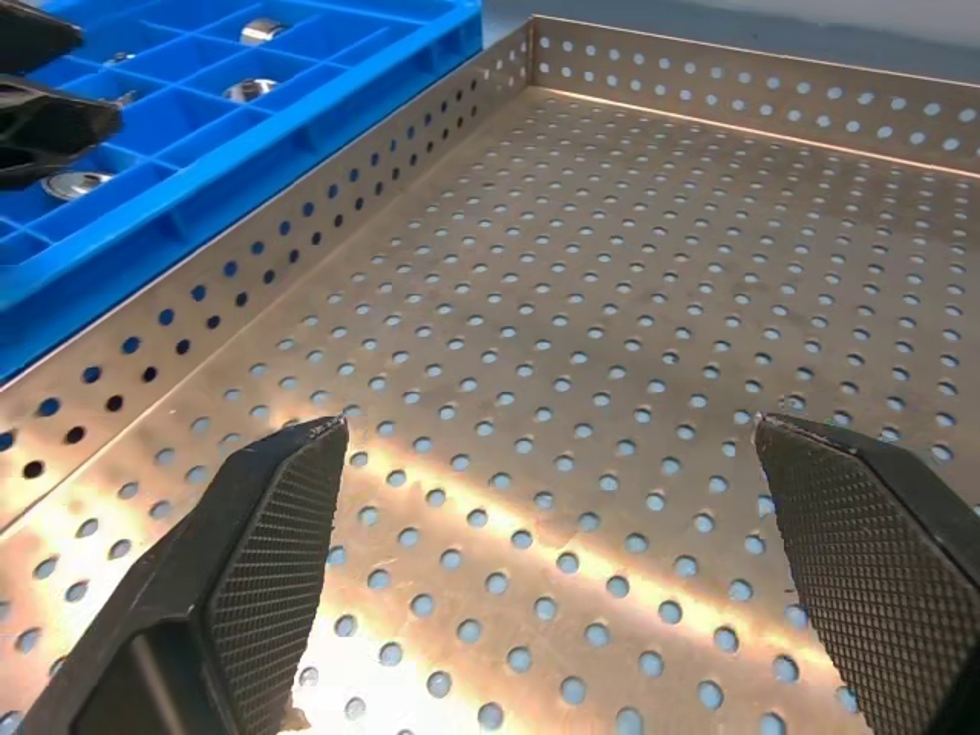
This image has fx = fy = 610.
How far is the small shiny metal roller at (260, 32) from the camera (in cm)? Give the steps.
True size ≈ 3.0 cm
Endpoints: (241, 32), (284, 32)
Size in the image = 284 - 241 = 43 px
Distance from the camera = focal length * true size / size in the image = 610 * 3.0 / 43 = 42.6 cm
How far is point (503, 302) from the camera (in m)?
0.278
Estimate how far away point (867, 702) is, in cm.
7.3
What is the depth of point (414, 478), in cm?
21.4
